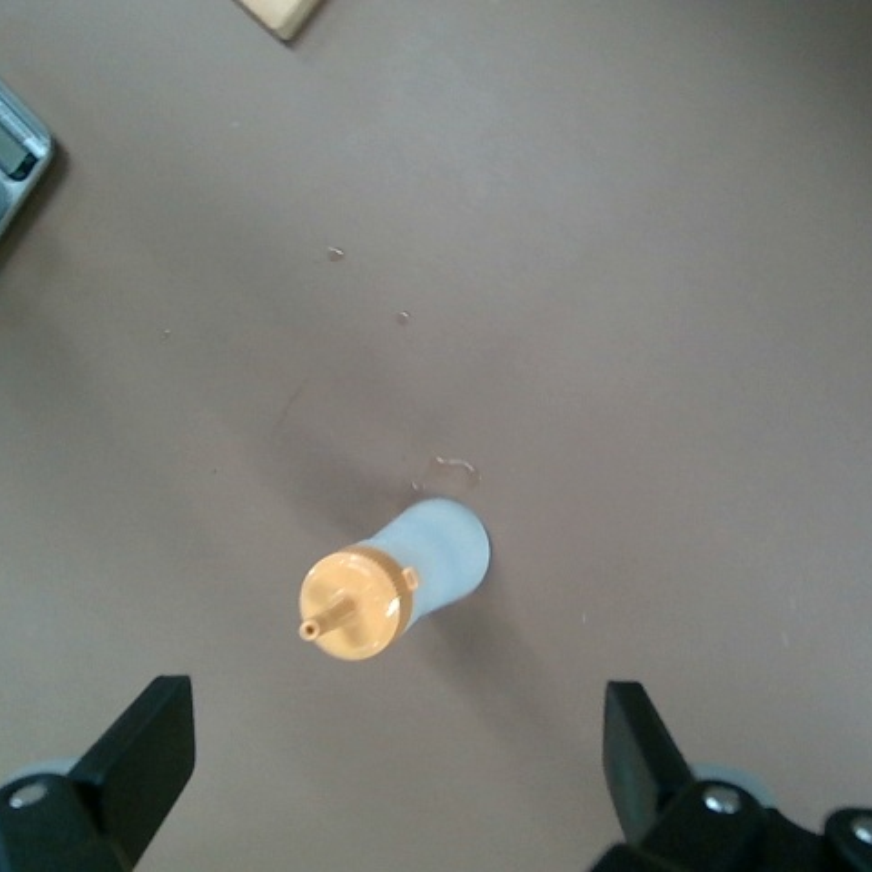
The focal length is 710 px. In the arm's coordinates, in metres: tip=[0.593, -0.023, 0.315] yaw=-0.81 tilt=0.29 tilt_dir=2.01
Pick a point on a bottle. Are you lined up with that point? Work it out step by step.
Bottle: pixel (429, 558)
Where the gripper would land: (560, 515)
Offset right in the image ≈ -0.061 m
Offset up in the image ≈ -0.012 m
Image right, in the arm's axes = (cos(yaw), sin(yaw)) = (cos(-0.81), sin(-0.81)) = (0.689, -0.724)
Image up, in the arm's axes = (-sin(yaw), cos(yaw)) = (0.724, 0.689)
Move = offset right * image right + offset up * image up = -0.061 * (0.689, -0.724) + (-0.012) * (0.724, 0.689) = (-0.051, 0.036) m
New position = tip + move = (0.593, -0.023) + (-0.051, 0.036) = (0.542, 0.013) m
Length of the move = sqrt((-0.051)^2 + 0.036^2) = 0.062 m
Lined up (within 0.02 m)? 0.062 >= 0.02, so no
